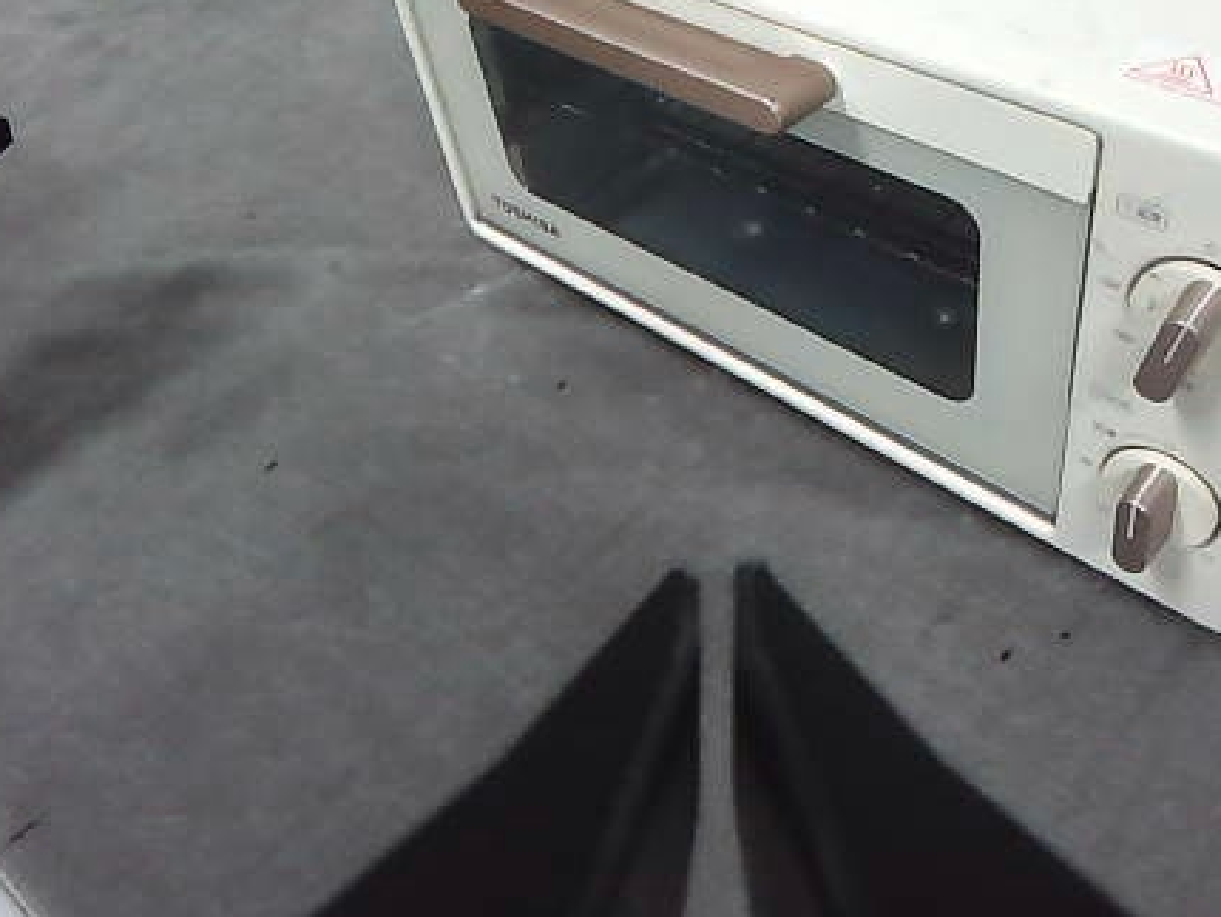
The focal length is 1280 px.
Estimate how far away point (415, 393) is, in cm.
55.0
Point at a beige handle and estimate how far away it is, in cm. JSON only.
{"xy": [645, 44], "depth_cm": 38.2}
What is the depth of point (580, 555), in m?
0.481
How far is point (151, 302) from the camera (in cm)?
61.0
